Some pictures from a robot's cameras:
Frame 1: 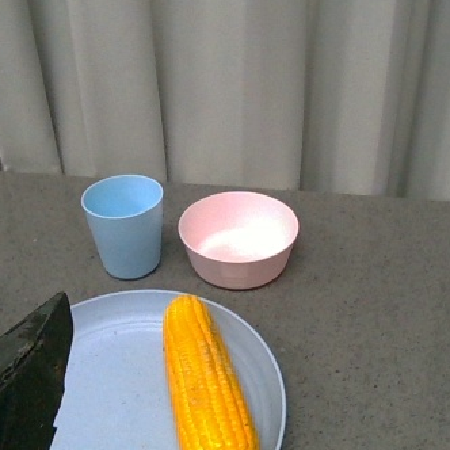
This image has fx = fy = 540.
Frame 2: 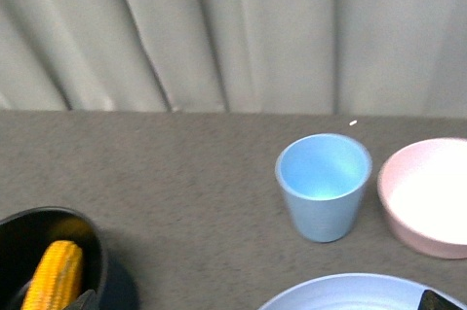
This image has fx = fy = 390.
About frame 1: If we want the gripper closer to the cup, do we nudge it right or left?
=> left
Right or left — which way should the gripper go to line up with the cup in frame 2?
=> right
